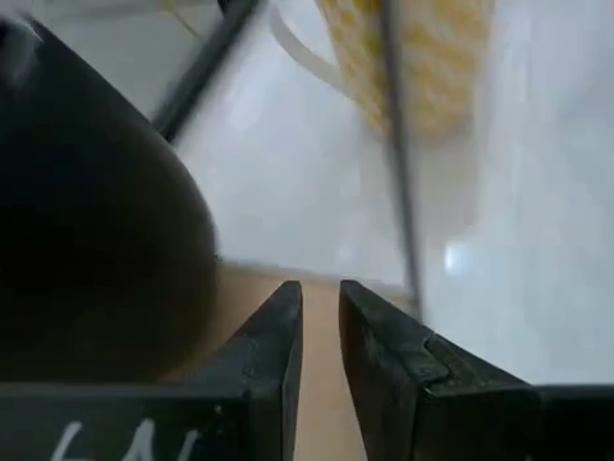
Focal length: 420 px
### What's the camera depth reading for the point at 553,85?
23.7 cm

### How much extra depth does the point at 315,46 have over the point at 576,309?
15.7 cm

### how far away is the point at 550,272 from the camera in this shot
17.8 cm

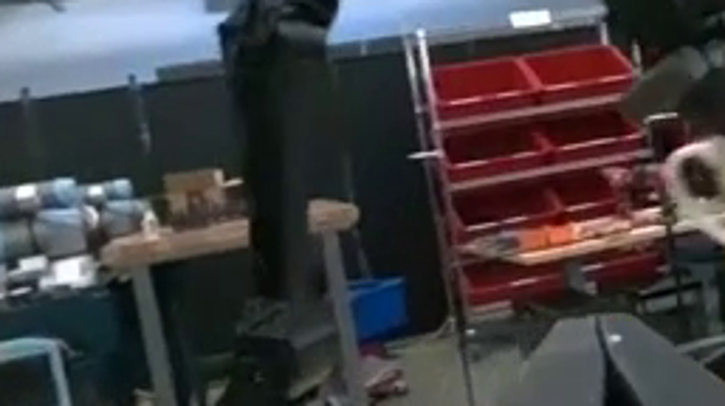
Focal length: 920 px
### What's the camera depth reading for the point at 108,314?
274.0 cm

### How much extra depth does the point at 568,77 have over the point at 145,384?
130.9 cm

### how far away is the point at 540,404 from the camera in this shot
7.8 cm

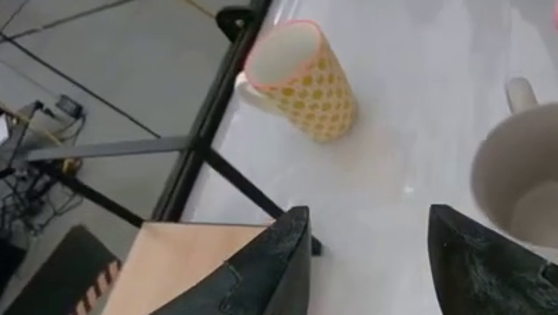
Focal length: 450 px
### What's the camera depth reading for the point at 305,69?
40.3 cm

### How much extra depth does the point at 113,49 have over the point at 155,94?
63.4 cm

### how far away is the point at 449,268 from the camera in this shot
8.9 cm

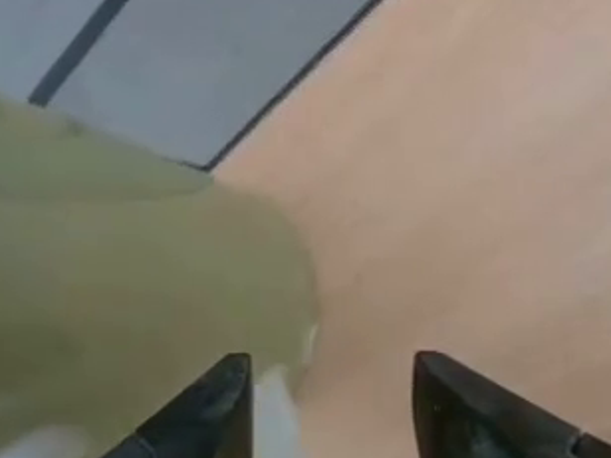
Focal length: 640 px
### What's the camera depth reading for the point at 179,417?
7.6 cm

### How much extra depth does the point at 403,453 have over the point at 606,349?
2.1 cm

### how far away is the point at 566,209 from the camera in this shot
14.2 cm

